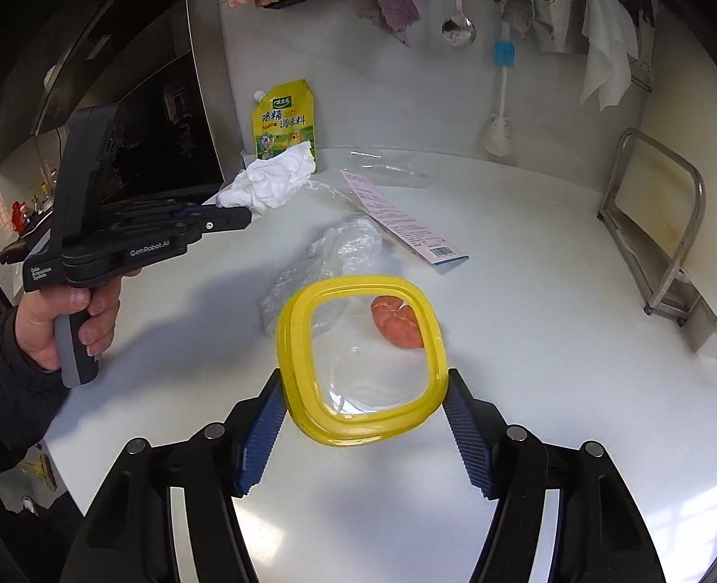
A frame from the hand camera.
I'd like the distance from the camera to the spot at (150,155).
approx. 19.0in
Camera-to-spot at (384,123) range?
approx. 15.6in
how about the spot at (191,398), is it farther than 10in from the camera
no
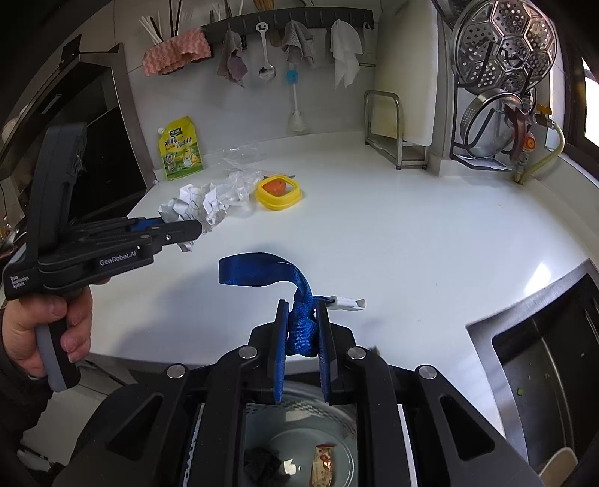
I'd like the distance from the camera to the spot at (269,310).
approx. 8.7in
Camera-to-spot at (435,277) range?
approx. 8.8in
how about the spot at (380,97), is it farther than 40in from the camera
no
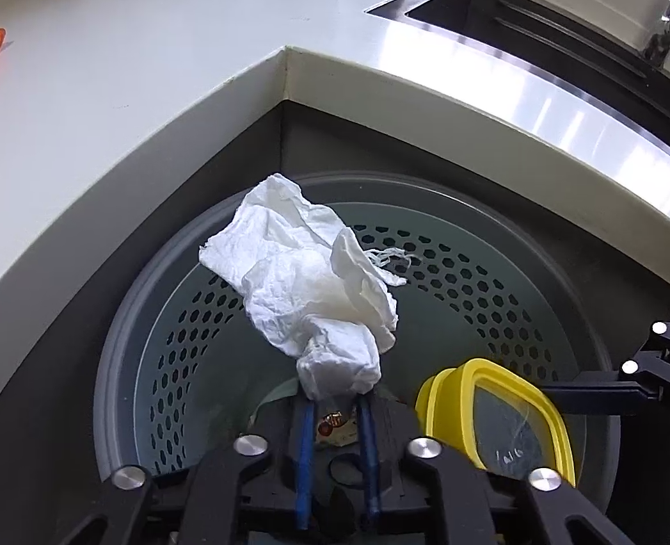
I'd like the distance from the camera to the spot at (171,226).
approx. 7.5in
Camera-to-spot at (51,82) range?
approx. 6.4in
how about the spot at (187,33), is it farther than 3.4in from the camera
yes
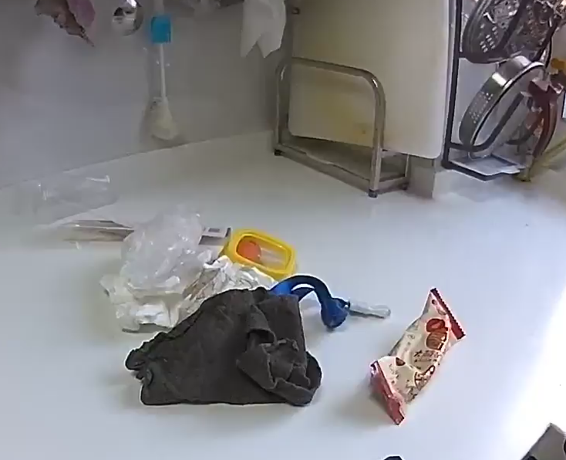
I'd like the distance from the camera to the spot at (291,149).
approx. 29.8in
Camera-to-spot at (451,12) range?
approx. 20.7in
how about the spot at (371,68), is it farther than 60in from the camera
no
